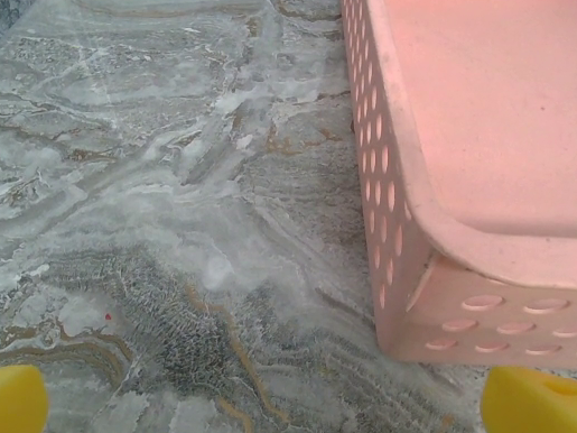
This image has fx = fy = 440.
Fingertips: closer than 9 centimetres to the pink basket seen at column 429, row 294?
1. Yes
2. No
1
